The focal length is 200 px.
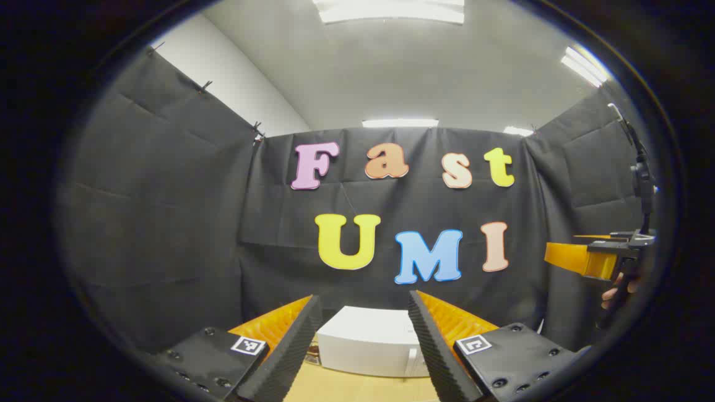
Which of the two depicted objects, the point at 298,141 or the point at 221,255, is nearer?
the point at 221,255

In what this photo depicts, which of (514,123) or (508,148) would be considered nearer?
(508,148)

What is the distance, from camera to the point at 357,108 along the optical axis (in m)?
3.06

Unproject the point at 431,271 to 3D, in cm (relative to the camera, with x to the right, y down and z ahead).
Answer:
(38.7, 42.3, 93.0)

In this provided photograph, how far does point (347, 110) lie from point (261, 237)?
2928 millimetres

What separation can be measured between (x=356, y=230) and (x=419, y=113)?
290.0 cm

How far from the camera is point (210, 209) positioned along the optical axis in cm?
88.3

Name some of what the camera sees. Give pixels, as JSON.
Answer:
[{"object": "worktop", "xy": [363, 394]}]

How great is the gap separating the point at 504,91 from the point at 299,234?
3.33 meters

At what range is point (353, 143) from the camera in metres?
1.28

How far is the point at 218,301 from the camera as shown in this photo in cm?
74.8

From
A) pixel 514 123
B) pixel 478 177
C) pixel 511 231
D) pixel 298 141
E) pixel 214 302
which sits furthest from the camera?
pixel 514 123

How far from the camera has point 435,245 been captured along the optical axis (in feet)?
3.18

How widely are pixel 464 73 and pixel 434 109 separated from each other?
3.218 ft

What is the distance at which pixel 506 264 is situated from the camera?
2.771ft

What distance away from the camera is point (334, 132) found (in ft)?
4.41

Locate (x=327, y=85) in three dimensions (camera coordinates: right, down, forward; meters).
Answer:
(-0.478, -2.028, 2.532)

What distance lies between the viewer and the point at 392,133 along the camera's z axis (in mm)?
1271
